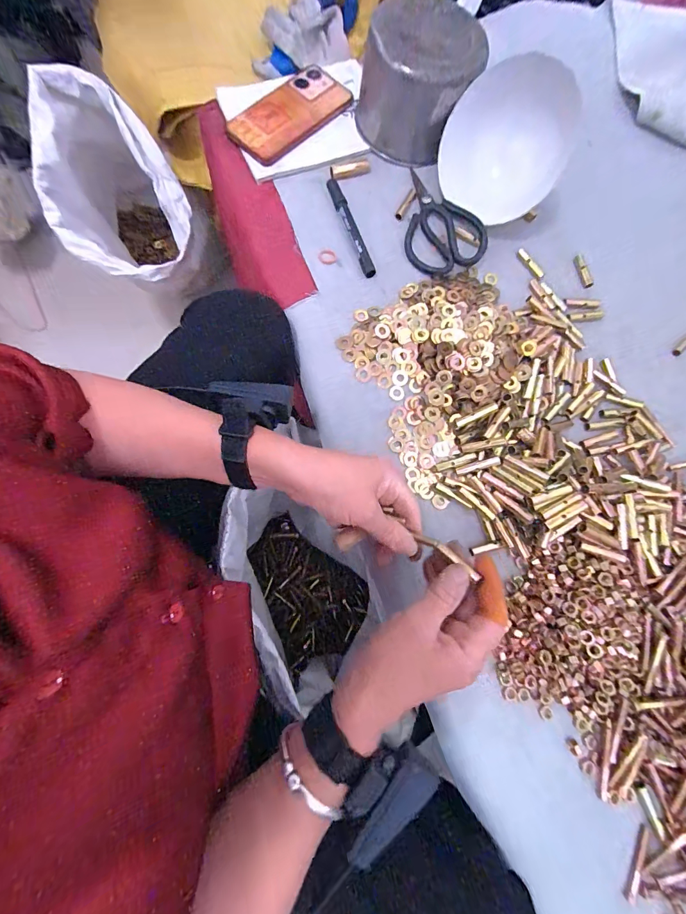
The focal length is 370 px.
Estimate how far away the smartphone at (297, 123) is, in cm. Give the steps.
Edges: (240, 149), (338, 81)
True size parallel to the image plane ≈ 15.5 cm
Size in the image = √((338 − 240)² + (149 − 81)²) = 119 px
Distance = focal length × true size / size in the image = 370 × 15.5 / 119 = 48.2 cm
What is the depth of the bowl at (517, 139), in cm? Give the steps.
Edges: (508, 57), (508, 222)
True size parallel to the image plane ≈ 18.8 cm
Size in the image = 222 − 57 = 165 px
Distance = focal length × true size / size in the image = 370 × 18.8 / 165 = 42.2 cm
